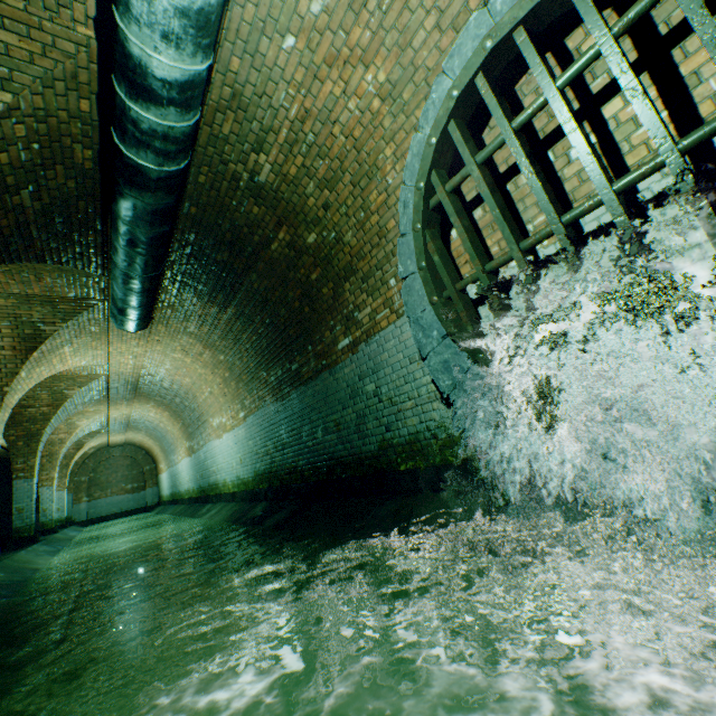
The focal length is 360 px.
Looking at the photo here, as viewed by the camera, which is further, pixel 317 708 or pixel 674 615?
pixel 317 708

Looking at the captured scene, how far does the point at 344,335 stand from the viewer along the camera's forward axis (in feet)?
16.5

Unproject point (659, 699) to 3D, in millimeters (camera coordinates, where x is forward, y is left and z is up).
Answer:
(1070, -901, -1022)

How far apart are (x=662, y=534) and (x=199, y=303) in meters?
7.64

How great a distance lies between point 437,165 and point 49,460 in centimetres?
1852

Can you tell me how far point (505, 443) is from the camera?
275cm

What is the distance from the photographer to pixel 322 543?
3.82m

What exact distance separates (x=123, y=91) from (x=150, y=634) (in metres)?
4.21

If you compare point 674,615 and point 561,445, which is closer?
point 674,615

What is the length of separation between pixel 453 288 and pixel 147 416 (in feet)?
57.9

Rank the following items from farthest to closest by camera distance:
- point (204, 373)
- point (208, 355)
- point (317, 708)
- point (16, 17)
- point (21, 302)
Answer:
point (204, 373) > point (208, 355) > point (21, 302) > point (16, 17) > point (317, 708)

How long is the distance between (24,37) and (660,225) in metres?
5.01

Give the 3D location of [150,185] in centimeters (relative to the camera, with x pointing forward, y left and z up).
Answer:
(348, 202, 168)

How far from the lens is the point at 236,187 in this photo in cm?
475

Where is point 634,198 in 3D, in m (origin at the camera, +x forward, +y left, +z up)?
(2.28, -1.76, 1.01)

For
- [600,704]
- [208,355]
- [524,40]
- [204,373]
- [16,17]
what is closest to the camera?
[600,704]

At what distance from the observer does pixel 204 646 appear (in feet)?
7.79

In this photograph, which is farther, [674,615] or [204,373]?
[204,373]

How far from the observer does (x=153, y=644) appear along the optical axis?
8.43 feet

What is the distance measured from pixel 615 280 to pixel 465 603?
2.20m

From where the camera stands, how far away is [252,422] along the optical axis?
8.35 meters

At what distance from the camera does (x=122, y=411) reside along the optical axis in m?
15.1

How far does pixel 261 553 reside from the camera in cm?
418
